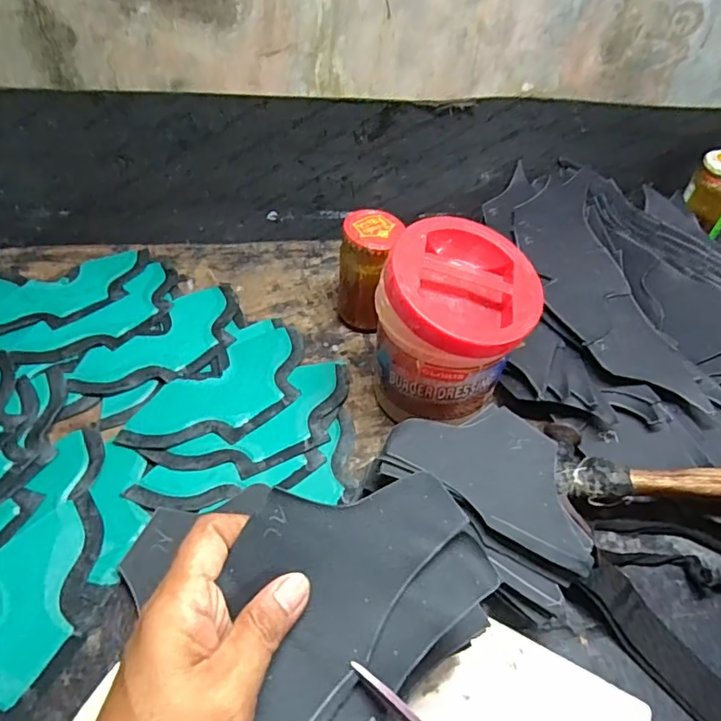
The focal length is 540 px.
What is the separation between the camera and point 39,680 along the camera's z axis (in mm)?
336

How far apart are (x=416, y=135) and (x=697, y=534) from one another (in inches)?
19.44

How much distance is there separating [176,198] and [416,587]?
58.2cm

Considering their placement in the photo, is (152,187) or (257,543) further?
(152,187)

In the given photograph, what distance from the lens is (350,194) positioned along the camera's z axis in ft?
2.252

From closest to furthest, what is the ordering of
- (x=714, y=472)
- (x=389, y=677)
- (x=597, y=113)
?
1. (x=389, y=677)
2. (x=714, y=472)
3. (x=597, y=113)

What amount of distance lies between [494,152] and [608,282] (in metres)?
0.231

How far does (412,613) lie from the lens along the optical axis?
0.830 ft

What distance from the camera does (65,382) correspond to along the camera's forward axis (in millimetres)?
486

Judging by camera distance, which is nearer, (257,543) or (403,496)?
(257,543)

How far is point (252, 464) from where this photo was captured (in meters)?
0.439

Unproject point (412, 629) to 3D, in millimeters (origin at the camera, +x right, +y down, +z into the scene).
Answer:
(24, 126, 251)

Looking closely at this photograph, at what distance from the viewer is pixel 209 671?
201 millimetres

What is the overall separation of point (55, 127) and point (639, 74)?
661mm

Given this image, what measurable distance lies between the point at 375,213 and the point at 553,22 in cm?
29.2

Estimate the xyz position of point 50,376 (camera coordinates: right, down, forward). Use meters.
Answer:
(-0.282, 0.015, 0.489)

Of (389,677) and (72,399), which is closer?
(389,677)

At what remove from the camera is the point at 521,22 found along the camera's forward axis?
0.563m

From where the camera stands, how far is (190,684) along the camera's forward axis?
0.636ft

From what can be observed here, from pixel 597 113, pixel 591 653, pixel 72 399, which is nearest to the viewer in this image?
pixel 591 653

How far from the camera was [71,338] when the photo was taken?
51.5cm

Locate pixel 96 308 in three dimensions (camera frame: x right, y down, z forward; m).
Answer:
(-0.268, -0.053, 0.545)

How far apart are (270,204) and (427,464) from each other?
1.420 feet
